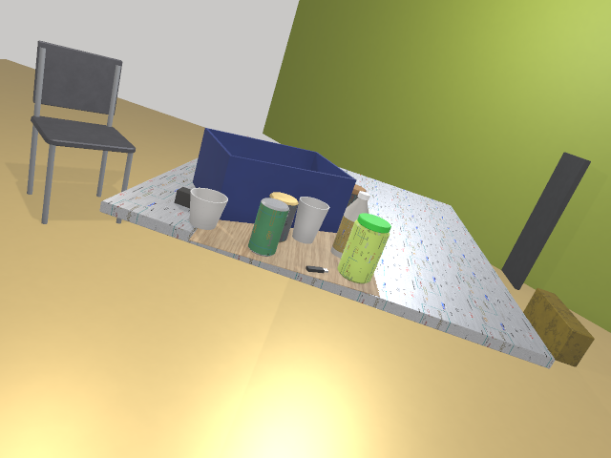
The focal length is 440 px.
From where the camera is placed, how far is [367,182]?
2077 mm

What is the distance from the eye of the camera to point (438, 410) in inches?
73.73

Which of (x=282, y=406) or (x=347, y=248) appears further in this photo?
(x=282, y=406)

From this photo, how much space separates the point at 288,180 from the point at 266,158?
0.26 metres

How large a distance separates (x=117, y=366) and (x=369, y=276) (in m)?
1.04

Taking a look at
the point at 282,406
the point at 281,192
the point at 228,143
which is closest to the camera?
the point at 281,192

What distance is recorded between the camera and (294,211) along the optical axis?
1.08 meters

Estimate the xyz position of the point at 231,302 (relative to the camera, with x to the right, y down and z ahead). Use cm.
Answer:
(-36.3, 36.3, 213.8)

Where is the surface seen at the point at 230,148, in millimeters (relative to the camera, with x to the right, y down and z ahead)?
(-224, -242, 1304)

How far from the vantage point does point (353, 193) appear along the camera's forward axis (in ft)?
4.25

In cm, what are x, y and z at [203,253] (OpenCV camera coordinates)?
(-58.8, 14.1, 251.8)

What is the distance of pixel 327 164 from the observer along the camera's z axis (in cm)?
136.2

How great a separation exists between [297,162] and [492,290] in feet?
2.33

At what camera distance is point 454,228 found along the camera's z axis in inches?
70.51

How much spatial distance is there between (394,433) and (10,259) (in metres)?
1.78

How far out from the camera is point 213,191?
42.10 inches

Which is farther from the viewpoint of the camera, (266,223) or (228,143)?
(228,143)

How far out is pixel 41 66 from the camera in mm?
2266

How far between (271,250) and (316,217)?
0.17 m

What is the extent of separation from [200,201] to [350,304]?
166.2 centimetres

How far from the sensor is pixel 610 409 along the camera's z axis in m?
2.32

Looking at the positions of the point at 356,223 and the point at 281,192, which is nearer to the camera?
the point at 356,223

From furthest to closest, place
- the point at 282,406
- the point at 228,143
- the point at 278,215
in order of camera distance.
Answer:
1. the point at 282,406
2. the point at 228,143
3. the point at 278,215
